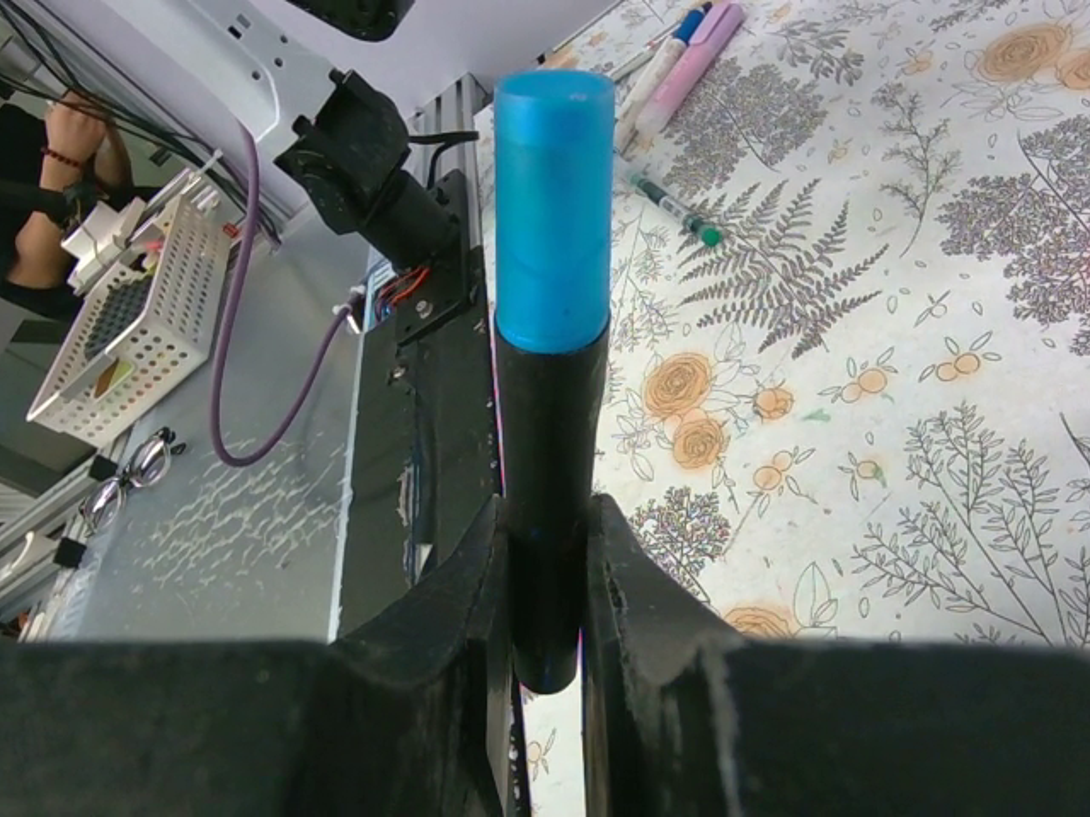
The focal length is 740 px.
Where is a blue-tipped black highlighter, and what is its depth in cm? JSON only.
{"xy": [552, 102], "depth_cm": 8.3}
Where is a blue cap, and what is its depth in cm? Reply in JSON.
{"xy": [682, 34], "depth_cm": 55.2}
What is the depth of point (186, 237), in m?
0.896
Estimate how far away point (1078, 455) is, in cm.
25.3
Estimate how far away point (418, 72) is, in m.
0.812
